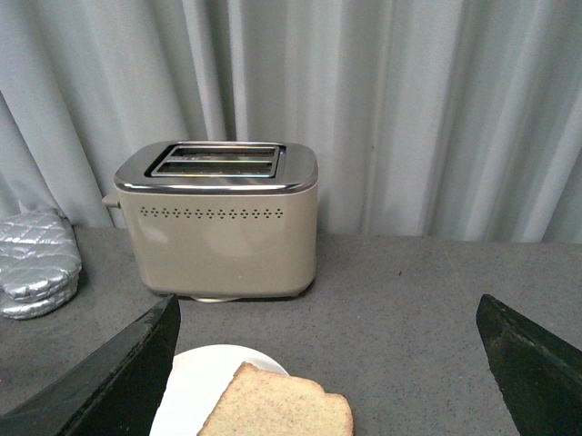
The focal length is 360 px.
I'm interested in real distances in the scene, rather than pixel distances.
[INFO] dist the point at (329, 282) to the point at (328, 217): 0.151 meters
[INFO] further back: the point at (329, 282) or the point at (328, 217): the point at (328, 217)
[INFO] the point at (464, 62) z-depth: 0.531 meters
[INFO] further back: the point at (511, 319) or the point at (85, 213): the point at (85, 213)
